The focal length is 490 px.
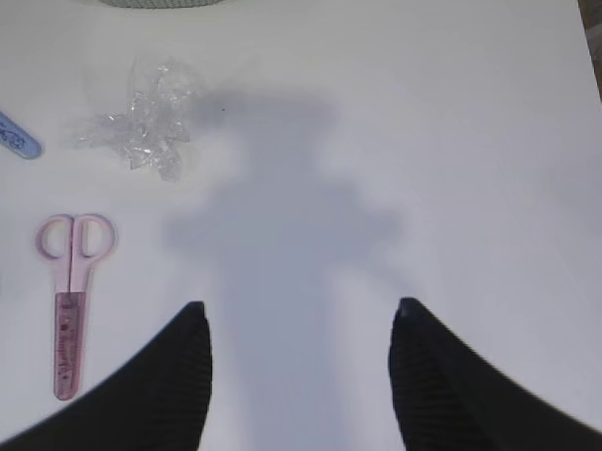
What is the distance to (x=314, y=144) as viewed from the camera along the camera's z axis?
0.374 meters

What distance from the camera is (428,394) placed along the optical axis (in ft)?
0.302

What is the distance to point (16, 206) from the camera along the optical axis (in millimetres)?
349

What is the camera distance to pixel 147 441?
74mm

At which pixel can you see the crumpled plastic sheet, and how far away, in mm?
[144,122], 367 mm

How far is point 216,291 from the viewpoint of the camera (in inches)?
13.70

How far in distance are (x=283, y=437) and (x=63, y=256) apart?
19.5cm

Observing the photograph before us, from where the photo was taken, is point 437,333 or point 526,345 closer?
point 437,333

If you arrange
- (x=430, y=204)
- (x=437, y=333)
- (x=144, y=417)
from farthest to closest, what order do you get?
(x=430, y=204), (x=437, y=333), (x=144, y=417)

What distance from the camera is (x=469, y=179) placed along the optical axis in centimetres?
37.7

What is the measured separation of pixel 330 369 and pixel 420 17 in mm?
289

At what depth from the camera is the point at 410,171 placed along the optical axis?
375 millimetres

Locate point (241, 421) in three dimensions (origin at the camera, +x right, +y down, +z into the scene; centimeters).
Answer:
(-4.0, 13.2, 33.3)

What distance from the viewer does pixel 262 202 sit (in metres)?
0.363

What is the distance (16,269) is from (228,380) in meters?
0.165

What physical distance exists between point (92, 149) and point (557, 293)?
1.183 ft

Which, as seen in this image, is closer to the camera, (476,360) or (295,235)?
(476,360)

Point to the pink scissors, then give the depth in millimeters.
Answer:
(71, 290), 335 millimeters

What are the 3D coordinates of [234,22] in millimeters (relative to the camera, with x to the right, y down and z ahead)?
(-53, -163, 388)
